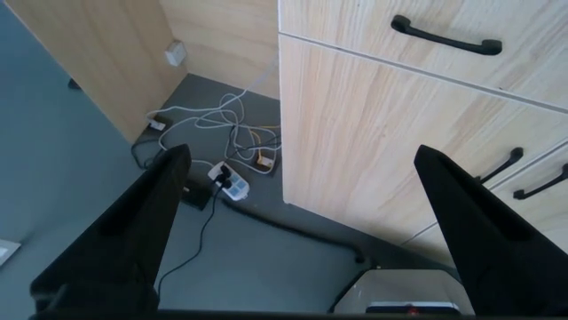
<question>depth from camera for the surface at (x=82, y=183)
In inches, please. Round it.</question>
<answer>44 in or so.</answer>
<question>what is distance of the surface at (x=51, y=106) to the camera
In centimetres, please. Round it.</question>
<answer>About 128 cm from the camera.</answer>
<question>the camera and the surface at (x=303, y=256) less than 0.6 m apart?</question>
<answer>no</answer>
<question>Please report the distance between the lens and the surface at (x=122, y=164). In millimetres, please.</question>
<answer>Depth: 1168 mm.</answer>
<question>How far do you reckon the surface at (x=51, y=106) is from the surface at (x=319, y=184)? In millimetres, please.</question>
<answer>About 1233 mm.</answer>
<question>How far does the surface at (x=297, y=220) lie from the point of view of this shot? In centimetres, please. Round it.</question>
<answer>It's 107 cm away.</answer>
